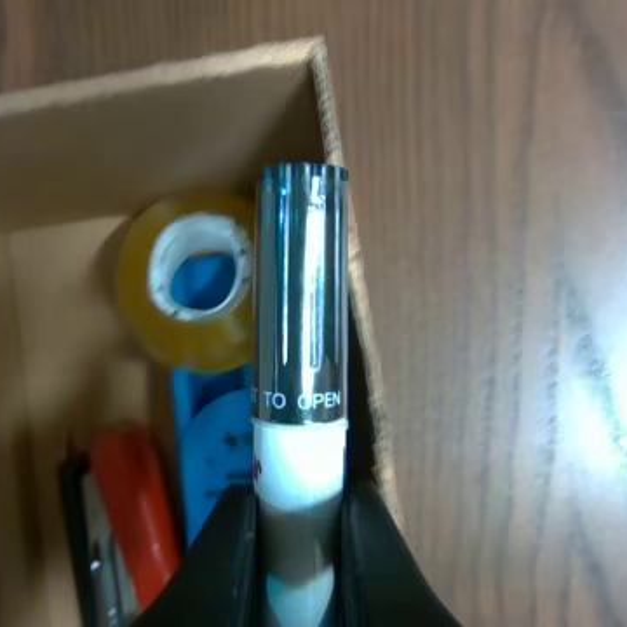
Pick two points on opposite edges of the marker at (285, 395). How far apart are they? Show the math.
Real size ≈ 1.3 cm
Endpoints: (253, 395), (345, 395)
Size in pixels = 345 - 253 = 92 px
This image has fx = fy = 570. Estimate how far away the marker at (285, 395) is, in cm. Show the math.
Distance = focal length × real size / size in pixels = 570 × 1.3 / 92 = 8.1 cm
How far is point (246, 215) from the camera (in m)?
0.18
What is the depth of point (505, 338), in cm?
19.4
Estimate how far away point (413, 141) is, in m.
0.20
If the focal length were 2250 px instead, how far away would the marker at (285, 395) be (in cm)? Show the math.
Distance = focal length × real size / size in pixels = 2250 × 1.3 / 92 = 31.8 cm
